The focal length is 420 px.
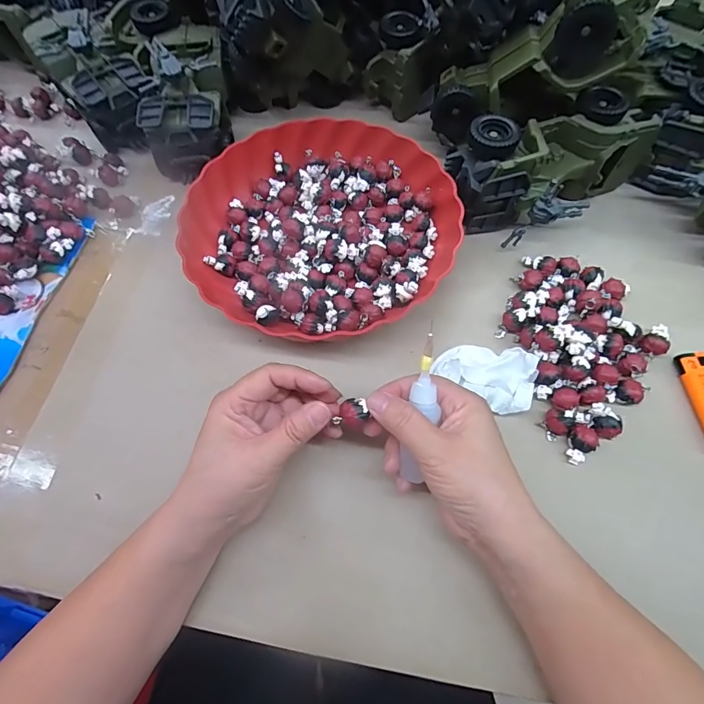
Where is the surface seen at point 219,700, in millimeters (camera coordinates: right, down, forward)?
(-118, 309, 371)

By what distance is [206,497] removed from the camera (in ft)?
0.83

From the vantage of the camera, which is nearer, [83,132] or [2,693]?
[2,693]

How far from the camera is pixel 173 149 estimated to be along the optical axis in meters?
0.41

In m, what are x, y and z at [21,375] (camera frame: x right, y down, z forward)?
(-0.284, 0.020, 0.360)

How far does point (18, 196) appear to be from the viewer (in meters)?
0.41

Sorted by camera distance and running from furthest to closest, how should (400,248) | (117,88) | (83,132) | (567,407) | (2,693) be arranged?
(83,132), (117,88), (400,248), (567,407), (2,693)

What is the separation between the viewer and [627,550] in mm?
303

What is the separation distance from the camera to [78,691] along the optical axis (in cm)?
24.1

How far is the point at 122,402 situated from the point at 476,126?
0.39m

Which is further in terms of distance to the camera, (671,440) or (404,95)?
(404,95)

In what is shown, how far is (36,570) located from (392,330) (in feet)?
1.06

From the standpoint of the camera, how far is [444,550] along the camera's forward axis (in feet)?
0.94

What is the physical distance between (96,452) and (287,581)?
7.32 inches

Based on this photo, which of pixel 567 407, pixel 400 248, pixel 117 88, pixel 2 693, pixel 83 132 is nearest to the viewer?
pixel 2 693

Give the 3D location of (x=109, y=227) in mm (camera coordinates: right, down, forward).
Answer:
(-254, -131, 440)

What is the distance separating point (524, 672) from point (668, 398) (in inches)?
8.98

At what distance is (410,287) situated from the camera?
0.35m

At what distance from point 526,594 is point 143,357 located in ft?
1.11

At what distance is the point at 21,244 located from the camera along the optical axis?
398mm

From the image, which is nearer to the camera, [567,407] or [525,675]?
[525,675]

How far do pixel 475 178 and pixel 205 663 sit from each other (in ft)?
1.69

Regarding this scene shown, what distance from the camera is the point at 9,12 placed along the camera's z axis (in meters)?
0.49
